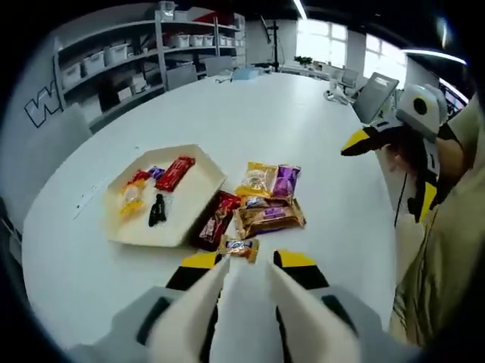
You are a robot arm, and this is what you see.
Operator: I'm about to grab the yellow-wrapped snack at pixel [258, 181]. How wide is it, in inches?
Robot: 1.7 in
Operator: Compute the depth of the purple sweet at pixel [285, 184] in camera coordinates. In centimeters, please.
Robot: 21.8 cm
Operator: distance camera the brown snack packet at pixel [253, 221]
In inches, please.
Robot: 7.2 in
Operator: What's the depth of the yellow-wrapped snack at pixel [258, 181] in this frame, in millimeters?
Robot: 225 mm
